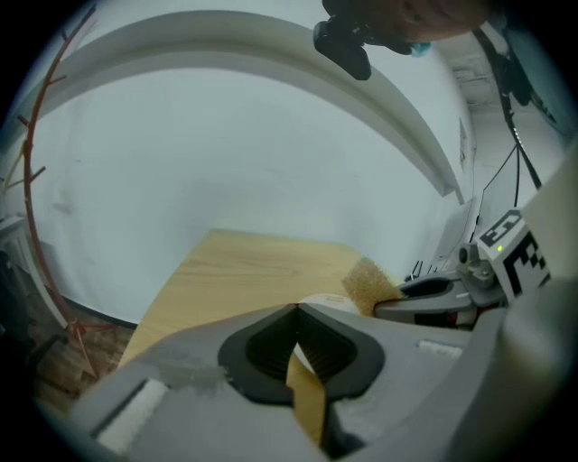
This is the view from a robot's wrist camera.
the surface at x=275, y=264 z-depth (inches)	12.2
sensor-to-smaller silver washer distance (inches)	Can't see any smaller silver washer.
farther from lens, the surface at x=357, y=224 or the scrubber	surface at x=357, y=224
